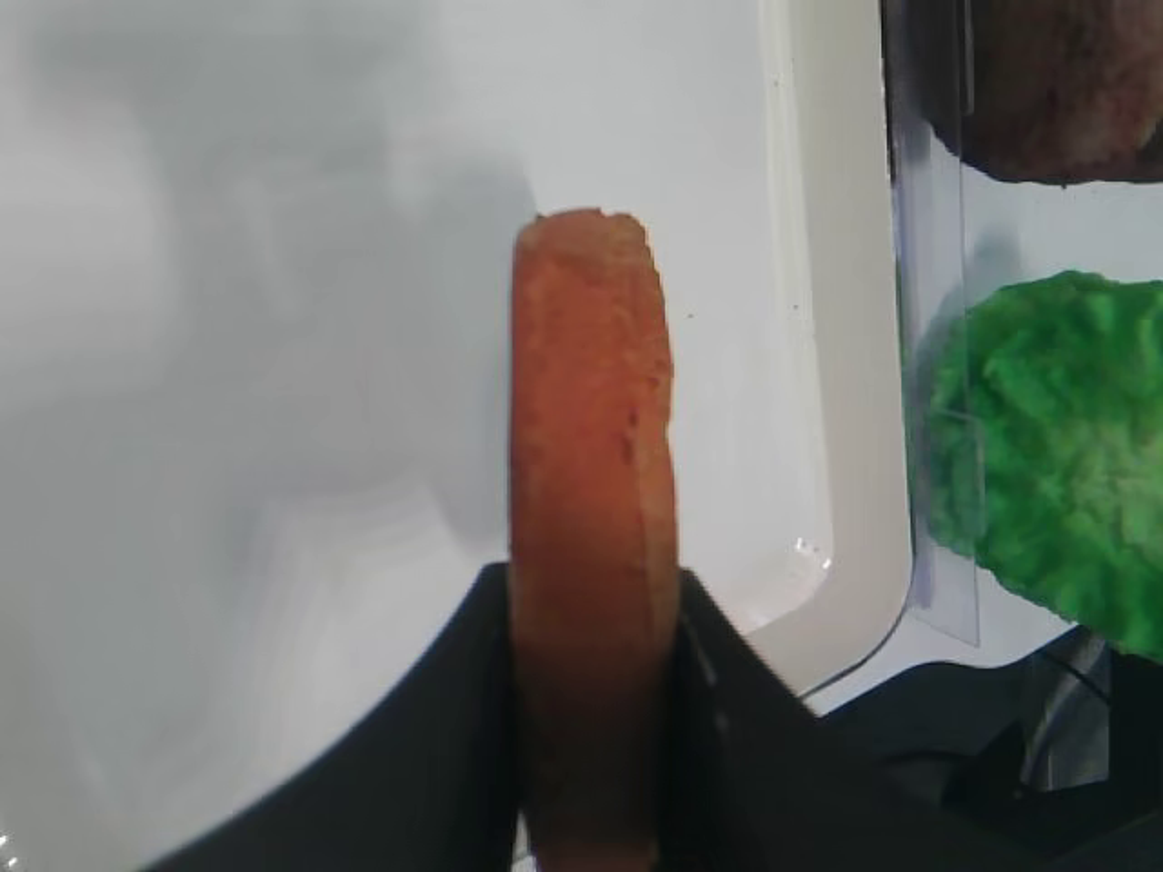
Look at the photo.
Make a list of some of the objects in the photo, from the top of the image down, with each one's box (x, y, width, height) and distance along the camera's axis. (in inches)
- white plastic tray: [0, 0, 909, 872]; 7.3 in
- dark brown potato: [909, 0, 254, 185]; 8.0 in
- green lettuce: [925, 272, 238, 389]; 10.2 in

